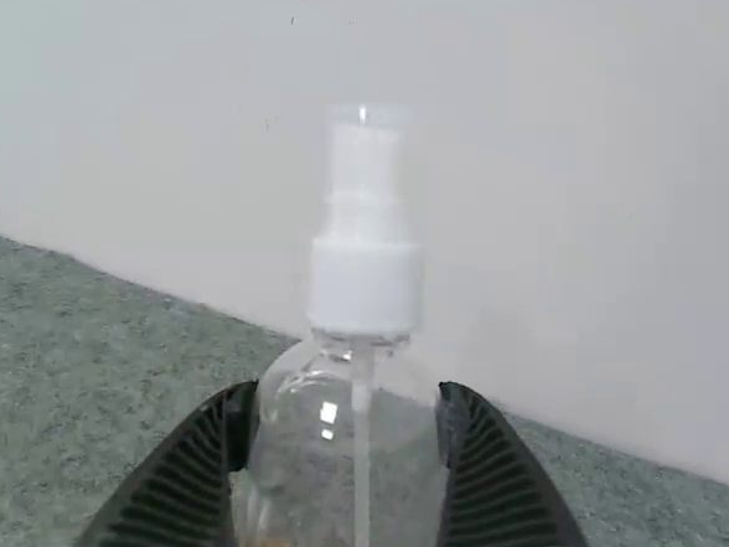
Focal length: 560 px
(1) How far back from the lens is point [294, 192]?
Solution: 32.7 centimetres
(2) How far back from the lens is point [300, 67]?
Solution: 29.6 centimetres
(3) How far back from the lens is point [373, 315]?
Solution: 10.9 centimetres
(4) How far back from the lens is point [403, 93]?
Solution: 28.5 centimetres
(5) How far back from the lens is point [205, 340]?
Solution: 34.5 centimetres
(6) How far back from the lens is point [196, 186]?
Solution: 34.5 centimetres
